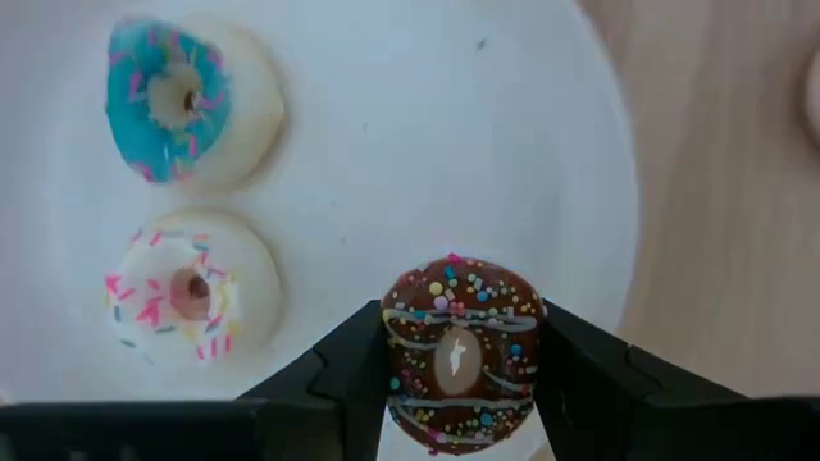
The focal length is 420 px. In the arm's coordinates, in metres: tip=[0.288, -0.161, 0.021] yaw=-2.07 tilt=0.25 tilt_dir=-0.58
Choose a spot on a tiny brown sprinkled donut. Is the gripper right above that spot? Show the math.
Tiny brown sprinkled donut: at (458, 343)
Where the gripper would land: (451, 307)
Gap right in the picture: about -0.001 m
Gap up in the picture: about -0.002 m
Picture right, in the arm's axes = (cos(yaw), sin(yaw)) = (cos(-2.07), sin(-2.07)) = (-0.479, -0.878)
Picture up, in the arm's axes = (-sin(yaw), cos(yaw)) = (0.878, -0.479)
Move = gap right * picture right + gap up * picture up = -0.001 * (-0.479, -0.878) + (-0.002) * (0.878, -0.479) = (-0.001, 0.002) m
Goal = tip + move = (0.288, -0.161) + (-0.001, 0.002) = (0.287, -0.159) m
Length of the move = sqrt((-0.001)^2 + 0.002^2) = 0.002 m
Lined up (within 0.02 m)? 0.002 < 0.02, so yes
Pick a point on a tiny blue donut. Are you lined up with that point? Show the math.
Tiny blue donut: at (180, 103)
Where the gripper would land: (451, 307)
Gap right in the picture: about -0.076 m
Gap up in the picture: about 0.055 m
Picture right, in the arm's axes = (cos(yaw), sin(yaw)) = (cos(-2.07), sin(-2.07)) = (-0.479, -0.878)
Picture up, in the arm's axes = (-sin(yaw), cos(yaw)) = (0.878, -0.479)
Move = gap right * picture right + gap up * picture up = -0.076 * (-0.479, -0.878) + 0.055 * (0.878, -0.479) = (0.085, 0.040) m
Goal = tip + move = (0.288, -0.161) + (0.085, 0.040) = (0.373, -0.121) m
Length of the move = sqrt(0.085^2 + 0.040^2) = 0.094 m
Lined up (within 0.02 m)? 0.094 >= 0.02, so no
